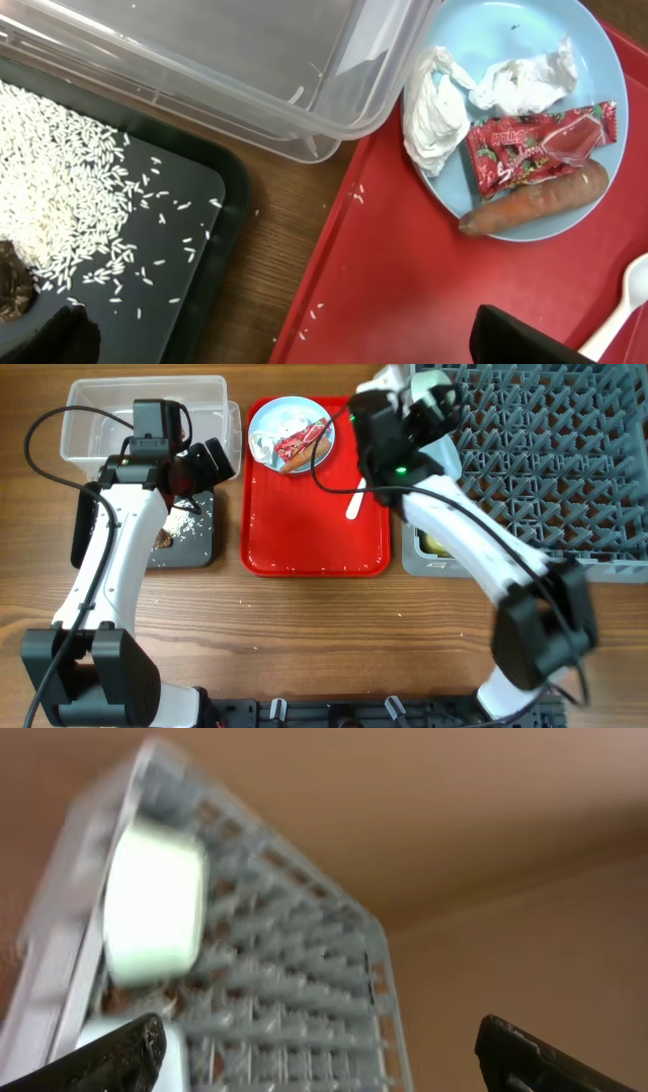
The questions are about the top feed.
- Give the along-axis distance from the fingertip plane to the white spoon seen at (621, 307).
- approx. 15.7 centimetres
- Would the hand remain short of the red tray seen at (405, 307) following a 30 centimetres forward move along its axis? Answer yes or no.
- no
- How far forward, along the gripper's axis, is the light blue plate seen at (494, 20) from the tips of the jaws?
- approx. 23.9 centimetres
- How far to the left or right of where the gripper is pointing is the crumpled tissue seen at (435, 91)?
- 9.2 centimetres right
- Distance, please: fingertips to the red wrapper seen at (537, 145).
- approx. 24.7 centimetres
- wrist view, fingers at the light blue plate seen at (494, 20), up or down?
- up
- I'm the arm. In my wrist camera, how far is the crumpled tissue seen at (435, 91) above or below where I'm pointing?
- 2.1 centimetres up
